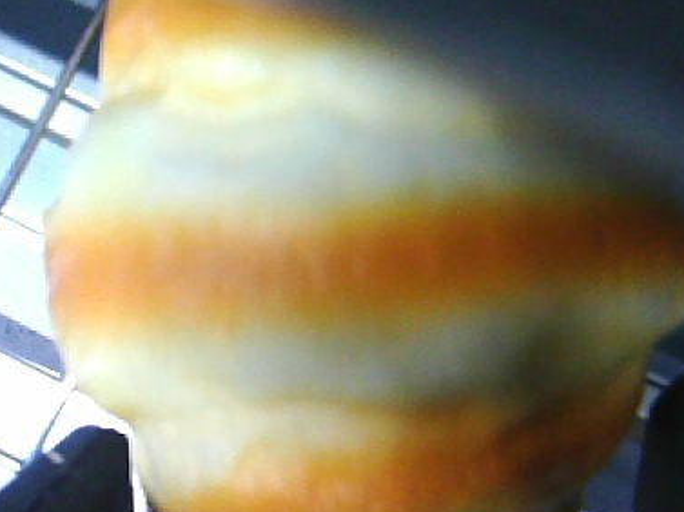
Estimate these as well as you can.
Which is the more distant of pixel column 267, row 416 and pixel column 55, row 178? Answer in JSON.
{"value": "pixel column 55, row 178"}
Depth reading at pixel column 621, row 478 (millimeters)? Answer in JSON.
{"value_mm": 106}
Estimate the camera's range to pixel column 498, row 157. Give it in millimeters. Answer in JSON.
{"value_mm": 86}
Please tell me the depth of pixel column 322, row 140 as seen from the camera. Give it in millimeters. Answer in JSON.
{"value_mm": 87}
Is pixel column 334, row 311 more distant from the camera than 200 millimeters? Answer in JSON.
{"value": false}
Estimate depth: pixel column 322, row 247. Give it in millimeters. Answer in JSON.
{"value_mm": 86}
